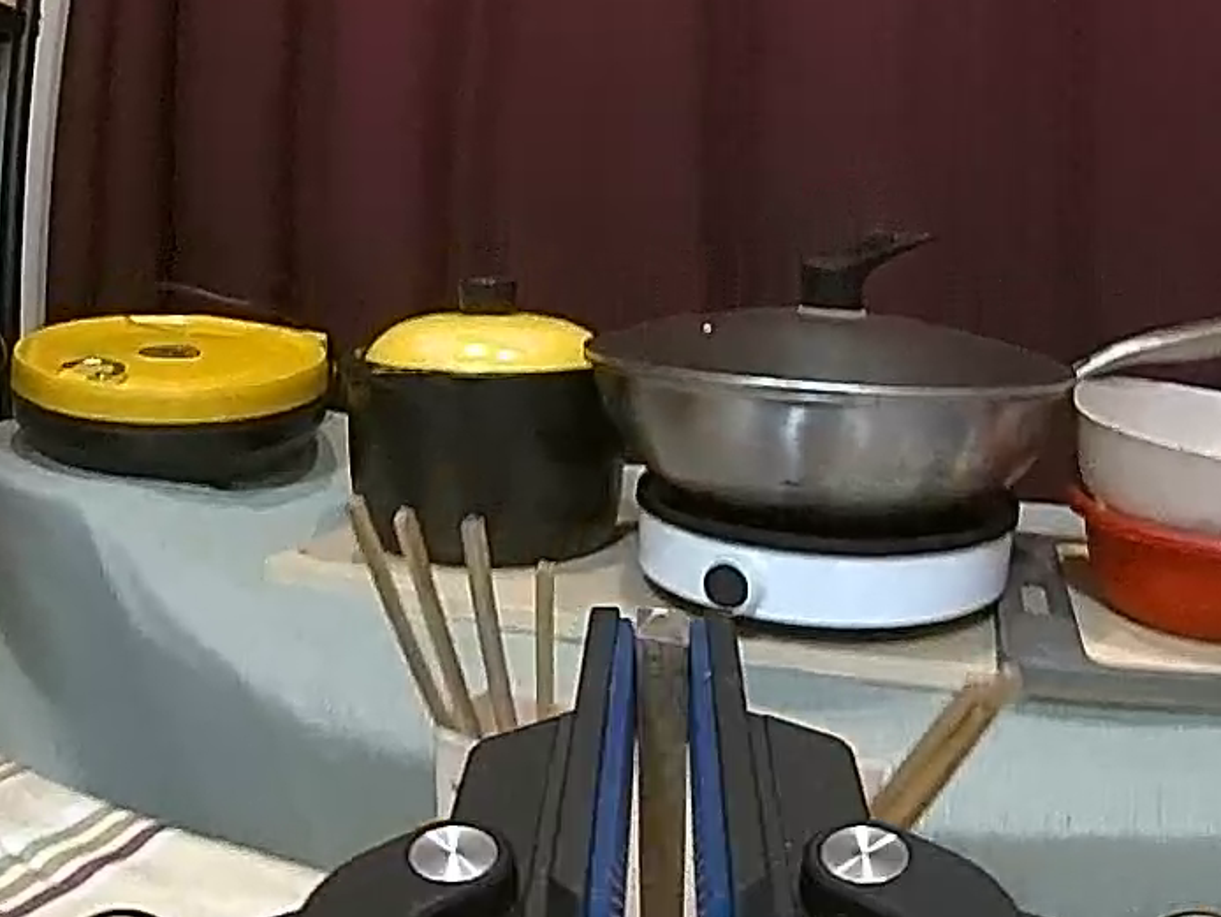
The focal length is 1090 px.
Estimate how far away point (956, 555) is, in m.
0.628
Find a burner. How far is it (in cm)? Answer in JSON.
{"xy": [706, 555], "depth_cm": 63.7}
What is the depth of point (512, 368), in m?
0.745
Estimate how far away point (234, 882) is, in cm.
51.5
